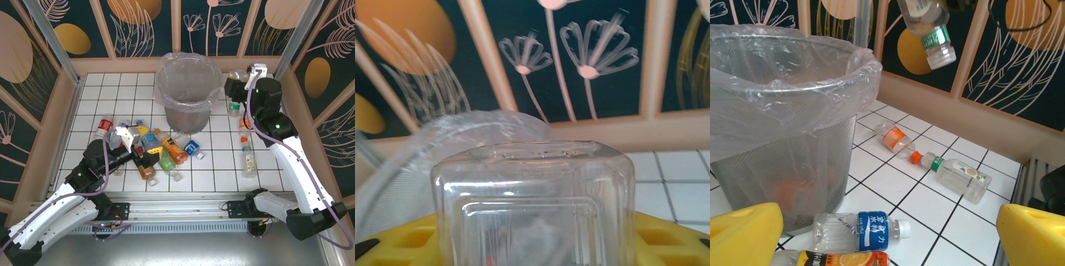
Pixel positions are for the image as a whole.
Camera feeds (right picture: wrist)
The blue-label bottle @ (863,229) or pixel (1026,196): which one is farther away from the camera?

pixel (1026,196)

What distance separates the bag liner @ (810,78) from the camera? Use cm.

about 43.6 cm

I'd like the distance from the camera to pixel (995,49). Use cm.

about 65.2 cm

